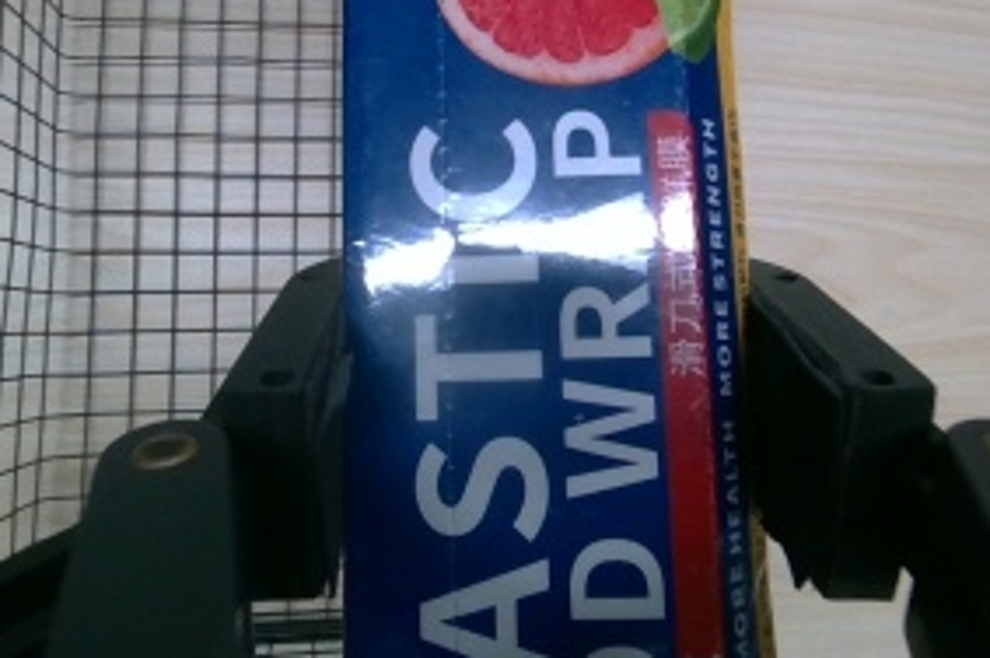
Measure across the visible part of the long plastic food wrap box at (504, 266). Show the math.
Physical size ≈ 4.3 cm
Edge pixels: (344, 266), (746, 266)
Size in pixels = 746 - 344 = 402 px
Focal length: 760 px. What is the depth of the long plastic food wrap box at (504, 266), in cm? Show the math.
Distance = focal length × physical size / size in pixels = 760 × 4.3 / 402 = 8.1 cm
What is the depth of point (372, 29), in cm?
8.4
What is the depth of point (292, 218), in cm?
25.2
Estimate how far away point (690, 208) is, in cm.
8.1
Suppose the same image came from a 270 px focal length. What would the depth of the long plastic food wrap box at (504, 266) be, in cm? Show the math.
Distance = focal length × physical size / size in pixels = 270 × 4.3 / 402 = 2.9 cm
